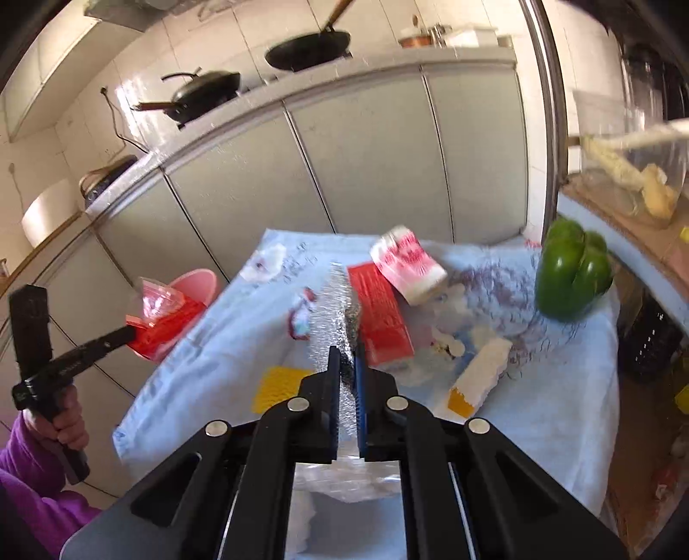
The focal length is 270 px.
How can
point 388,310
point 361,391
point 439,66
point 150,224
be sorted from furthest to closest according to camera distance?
point 150,224 → point 439,66 → point 388,310 → point 361,391

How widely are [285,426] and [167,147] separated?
78.3cm

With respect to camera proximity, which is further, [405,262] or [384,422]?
[405,262]

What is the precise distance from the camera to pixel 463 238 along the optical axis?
3.008 ft

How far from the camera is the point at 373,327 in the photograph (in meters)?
0.24

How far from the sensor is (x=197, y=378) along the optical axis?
28.2 centimetres

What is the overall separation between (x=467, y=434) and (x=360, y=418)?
0.04 m

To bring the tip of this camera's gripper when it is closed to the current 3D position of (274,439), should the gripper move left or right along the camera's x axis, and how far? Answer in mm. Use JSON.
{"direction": "left", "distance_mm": 21}

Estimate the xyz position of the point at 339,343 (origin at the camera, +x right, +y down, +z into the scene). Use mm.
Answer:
(-3, 27, 121)

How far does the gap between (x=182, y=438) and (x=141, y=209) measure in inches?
28.94

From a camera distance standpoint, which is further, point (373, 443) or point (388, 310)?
point (388, 310)

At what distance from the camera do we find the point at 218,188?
661 millimetres

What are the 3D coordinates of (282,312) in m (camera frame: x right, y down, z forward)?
(-0.079, 0.037, 0.329)

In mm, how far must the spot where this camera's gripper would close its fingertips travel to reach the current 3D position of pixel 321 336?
17

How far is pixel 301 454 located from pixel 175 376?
0.32m

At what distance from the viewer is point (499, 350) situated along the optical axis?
184 mm

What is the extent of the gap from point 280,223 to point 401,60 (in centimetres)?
59.7

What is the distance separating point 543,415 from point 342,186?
71.8 cm

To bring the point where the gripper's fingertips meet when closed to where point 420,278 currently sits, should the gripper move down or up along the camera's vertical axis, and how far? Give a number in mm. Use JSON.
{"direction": "up", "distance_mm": 42}

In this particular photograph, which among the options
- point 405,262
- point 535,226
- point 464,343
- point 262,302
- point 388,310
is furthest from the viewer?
point 535,226

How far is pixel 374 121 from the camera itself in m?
0.63

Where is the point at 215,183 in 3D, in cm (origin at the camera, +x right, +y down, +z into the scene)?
(-36.9, -28.5, 64.9)

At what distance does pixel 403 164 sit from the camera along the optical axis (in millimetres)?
717

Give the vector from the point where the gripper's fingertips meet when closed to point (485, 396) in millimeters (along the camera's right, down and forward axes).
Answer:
(104, 48, 38)

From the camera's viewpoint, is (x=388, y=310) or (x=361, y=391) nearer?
(x=361, y=391)

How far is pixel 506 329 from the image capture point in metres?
0.21

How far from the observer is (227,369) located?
0.28 m
